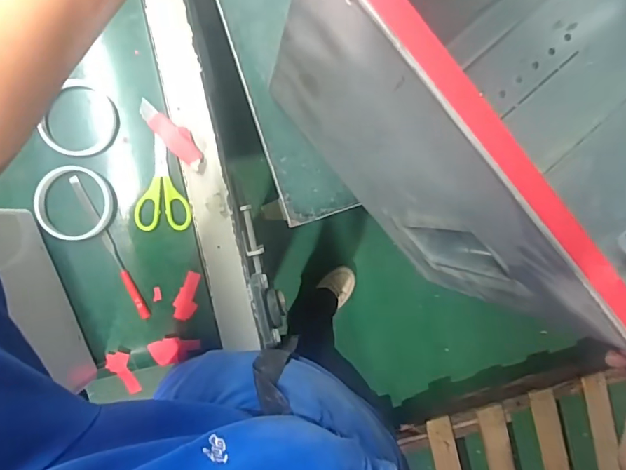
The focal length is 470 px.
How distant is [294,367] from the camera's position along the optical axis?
0.51 metres

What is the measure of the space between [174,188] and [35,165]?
16.1 centimetres

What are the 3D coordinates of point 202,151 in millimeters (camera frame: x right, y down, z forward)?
(-127, -96, 528)

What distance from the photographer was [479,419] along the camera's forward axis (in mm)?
1319

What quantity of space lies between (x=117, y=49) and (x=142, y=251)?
0.767 ft

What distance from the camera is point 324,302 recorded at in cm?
127.6

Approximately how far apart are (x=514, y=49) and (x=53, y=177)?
578 mm

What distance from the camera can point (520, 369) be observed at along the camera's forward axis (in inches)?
53.35

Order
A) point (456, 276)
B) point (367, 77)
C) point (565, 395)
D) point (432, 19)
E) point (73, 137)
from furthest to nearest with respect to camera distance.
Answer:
1. point (565, 395)
2. point (432, 19)
3. point (73, 137)
4. point (456, 276)
5. point (367, 77)

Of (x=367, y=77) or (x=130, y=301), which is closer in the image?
(x=367, y=77)

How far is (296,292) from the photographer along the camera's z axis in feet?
4.27

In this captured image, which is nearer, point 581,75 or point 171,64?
point 171,64

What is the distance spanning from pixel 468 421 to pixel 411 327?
0.29 m

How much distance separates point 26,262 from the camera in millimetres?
510

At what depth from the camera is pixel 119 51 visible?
1.705 ft

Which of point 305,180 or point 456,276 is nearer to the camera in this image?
point 456,276

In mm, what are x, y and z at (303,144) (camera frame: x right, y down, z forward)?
(-12, -107, 552)

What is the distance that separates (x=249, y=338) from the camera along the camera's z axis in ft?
1.80

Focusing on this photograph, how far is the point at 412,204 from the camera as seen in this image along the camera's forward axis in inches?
16.50

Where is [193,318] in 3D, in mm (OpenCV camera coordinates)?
(-144, 100, 549)

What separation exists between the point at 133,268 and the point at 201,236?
8.8 cm

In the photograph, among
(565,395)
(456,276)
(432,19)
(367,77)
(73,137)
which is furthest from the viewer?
(565,395)

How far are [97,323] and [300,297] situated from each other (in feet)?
2.60
